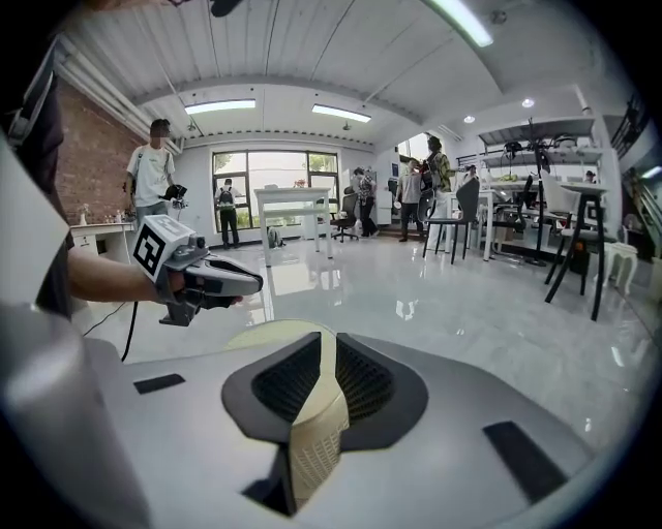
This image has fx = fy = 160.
For pixel (467, 306) versus pixel (242, 185), closer to the camera is pixel (467, 306).
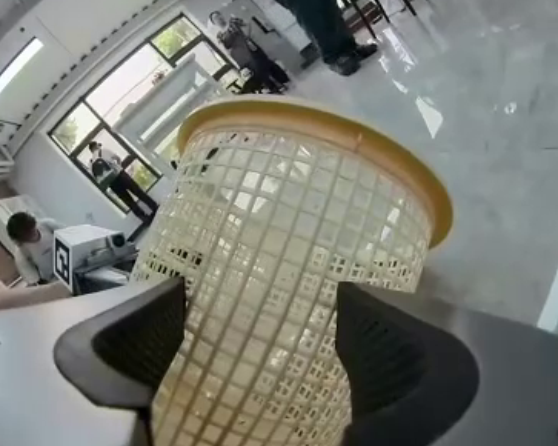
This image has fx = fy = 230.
For pixel (440, 142) versus pixel (76, 111), closer to the camera is pixel (440, 142).
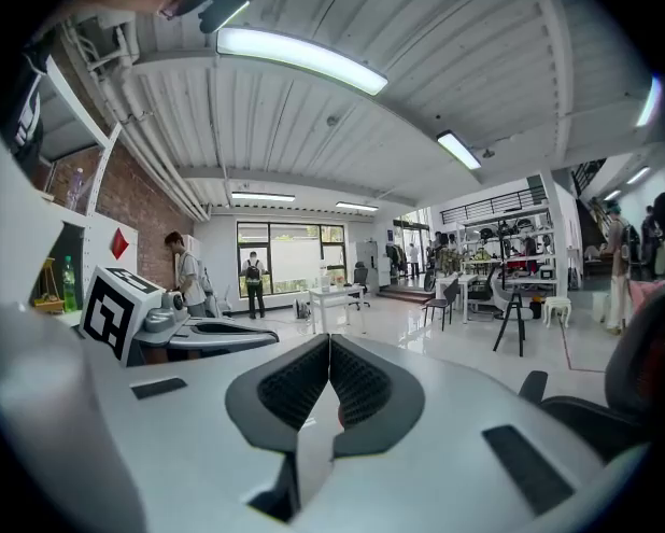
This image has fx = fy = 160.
For pixel (209, 244) versus pixel (437, 345), closer to the camera is pixel (437, 345).
